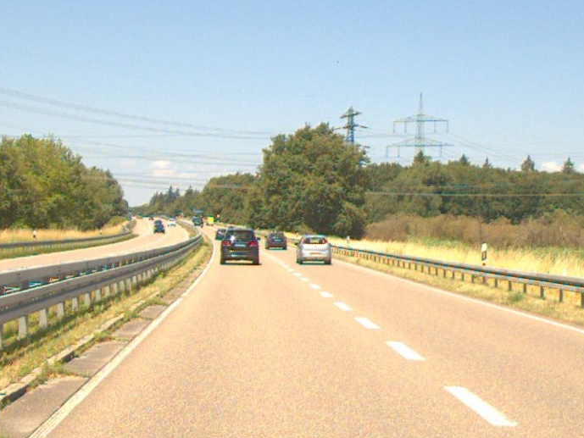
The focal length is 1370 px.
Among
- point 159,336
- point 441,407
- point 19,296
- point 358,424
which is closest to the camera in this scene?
point 358,424

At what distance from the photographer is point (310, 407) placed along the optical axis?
11896 mm

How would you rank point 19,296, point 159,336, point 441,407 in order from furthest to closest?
1. point 159,336
2. point 19,296
3. point 441,407

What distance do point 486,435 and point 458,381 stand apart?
3889 millimetres

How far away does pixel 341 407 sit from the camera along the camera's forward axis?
11919 millimetres

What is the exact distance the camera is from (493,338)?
20.3m

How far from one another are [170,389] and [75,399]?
1.22 metres

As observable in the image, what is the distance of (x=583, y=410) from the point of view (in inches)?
472

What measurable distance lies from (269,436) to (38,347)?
670 centimetres

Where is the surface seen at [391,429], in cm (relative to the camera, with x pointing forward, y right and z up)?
(1068, 77, -156)

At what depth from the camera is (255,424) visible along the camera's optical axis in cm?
1076

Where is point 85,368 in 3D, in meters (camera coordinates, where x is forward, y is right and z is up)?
(14.78, -2.24, -1.54)

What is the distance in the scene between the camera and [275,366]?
1555 centimetres

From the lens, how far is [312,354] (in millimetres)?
17136

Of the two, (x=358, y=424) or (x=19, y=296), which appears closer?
(x=358, y=424)

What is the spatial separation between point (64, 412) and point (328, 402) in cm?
239

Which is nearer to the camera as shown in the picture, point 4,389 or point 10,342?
point 4,389

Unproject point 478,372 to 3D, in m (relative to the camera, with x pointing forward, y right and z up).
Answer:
(15.21, 2.07, -1.62)

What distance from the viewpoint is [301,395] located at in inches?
506

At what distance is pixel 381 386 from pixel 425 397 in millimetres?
880

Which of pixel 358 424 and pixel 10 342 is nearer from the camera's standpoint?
pixel 358 424

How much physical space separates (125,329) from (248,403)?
938cm

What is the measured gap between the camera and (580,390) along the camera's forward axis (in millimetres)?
13570
